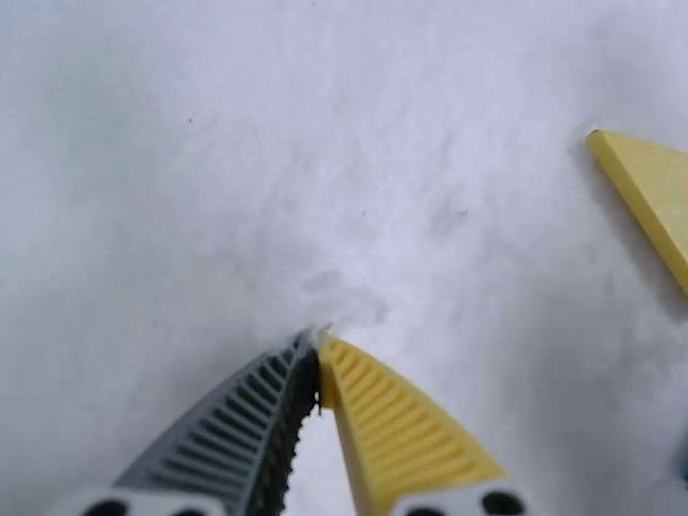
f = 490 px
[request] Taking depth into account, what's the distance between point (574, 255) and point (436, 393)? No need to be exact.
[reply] 59 millimetres
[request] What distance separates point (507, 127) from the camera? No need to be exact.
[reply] 151 millimetres
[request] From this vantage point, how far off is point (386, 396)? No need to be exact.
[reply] 104 millimetres
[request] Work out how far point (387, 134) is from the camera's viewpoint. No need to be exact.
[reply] 151 millimetres
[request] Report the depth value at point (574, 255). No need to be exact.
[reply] 147 millimetres
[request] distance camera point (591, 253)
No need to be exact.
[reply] 147 millimetres
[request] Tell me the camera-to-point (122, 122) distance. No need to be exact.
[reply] 152 millimetres
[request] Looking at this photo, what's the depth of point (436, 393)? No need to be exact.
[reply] 144 millimetres
